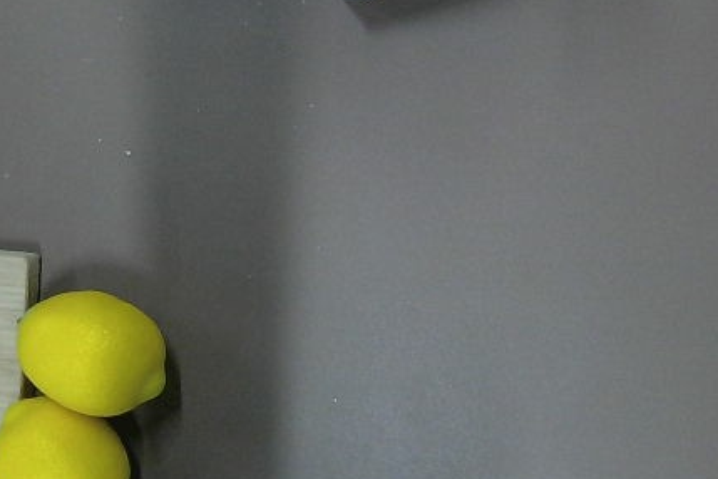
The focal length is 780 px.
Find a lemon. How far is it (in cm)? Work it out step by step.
Position in the image: (76, 406)
Edges: (19, 355), (166, 355)
Span in pixels = 166 - 19 = 147 px
Actual span ≈ 8.1 cm
Distance from the camera = focal length * actual span / span in pixels = 780 * 8.1 / 147 = 43.0 cm
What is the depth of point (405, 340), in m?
0.474
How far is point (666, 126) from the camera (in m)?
0.457
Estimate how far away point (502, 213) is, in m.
0.467
